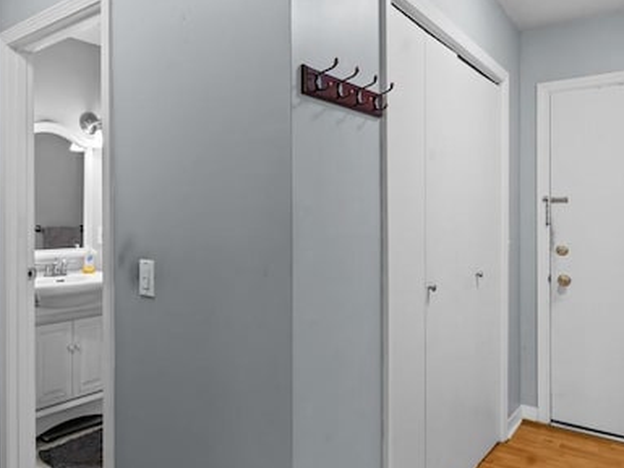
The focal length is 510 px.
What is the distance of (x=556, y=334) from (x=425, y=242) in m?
1.83

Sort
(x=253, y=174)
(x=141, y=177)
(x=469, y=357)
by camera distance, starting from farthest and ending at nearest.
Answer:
(x=469, y=357)
(x=141, y=177)
(x=253, y=174)

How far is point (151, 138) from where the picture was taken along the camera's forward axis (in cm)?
157

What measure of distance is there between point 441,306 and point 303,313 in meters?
1.07

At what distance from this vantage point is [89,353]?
304 centimetres

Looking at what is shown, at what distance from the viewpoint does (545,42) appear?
3.44 metres

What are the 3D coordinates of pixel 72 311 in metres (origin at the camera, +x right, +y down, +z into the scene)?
(-1.43, 0.46, 2.89)

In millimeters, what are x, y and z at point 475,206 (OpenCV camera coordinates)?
(792, -138, 2704)

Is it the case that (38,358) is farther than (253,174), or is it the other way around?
(38,358)

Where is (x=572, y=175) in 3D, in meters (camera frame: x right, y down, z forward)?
(1.55, -0.36, 3.39)

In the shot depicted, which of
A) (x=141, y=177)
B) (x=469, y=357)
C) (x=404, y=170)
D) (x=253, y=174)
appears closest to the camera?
(x=253, y=174)

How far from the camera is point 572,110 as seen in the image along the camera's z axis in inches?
133

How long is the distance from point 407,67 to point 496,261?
1.51 m

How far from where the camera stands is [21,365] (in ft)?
6.97

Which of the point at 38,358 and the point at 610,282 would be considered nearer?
the point at 38,358

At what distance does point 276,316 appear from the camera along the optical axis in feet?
4.32

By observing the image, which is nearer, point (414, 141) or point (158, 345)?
point (158, 345)

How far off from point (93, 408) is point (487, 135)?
9.26 feet

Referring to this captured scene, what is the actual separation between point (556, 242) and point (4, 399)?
3.23 metres

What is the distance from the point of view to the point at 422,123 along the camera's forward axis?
206cm

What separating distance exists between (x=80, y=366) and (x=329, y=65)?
8.09 ft

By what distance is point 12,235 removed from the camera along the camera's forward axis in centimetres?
209

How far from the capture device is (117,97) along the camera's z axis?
1.66m
